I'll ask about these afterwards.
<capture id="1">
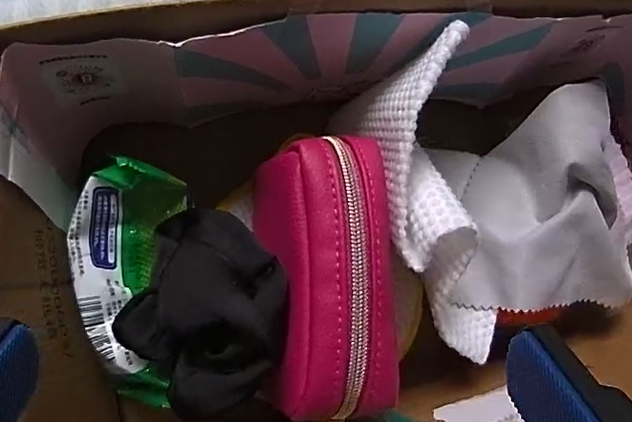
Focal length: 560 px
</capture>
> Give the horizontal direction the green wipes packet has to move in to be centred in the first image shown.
Right
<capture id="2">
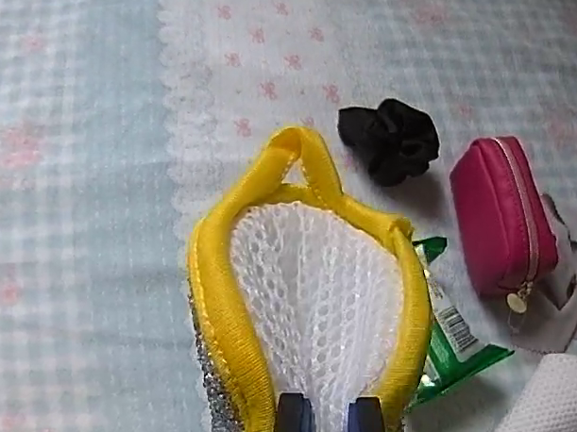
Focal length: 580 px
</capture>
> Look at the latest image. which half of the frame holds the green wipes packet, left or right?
Right
